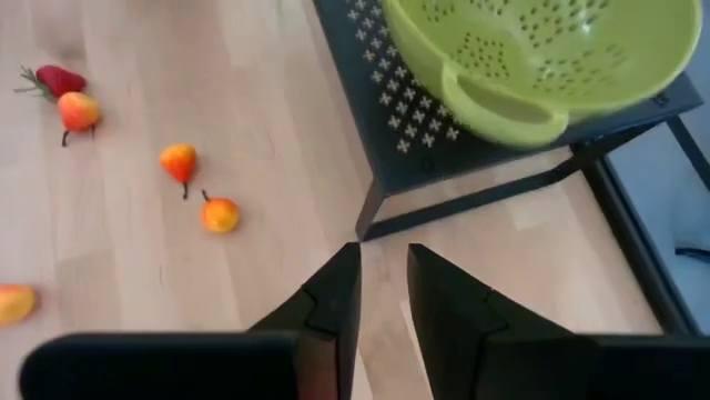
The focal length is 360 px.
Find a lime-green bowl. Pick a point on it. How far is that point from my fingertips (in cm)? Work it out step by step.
Where the fingertips would meet: at (387, 260), depth ≈ 10.9 cm
Lime-green bowl: at (544, 56), depth ≈ 22.2 cm
Ahead = object depth - fingertip depth = 22.2 - 10.9 = 11.3 cm
Right of the fingertips ≈ 10.8 cm
Down from the fingertips ≈ -10.7 cm
Total distance = √(ahead² + right² + down²) = √(11.3² + 10.8² + (-10.7)²) = 18.9 cm
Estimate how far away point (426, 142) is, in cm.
21.1
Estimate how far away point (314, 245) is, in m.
0.341
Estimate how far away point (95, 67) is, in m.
0.370
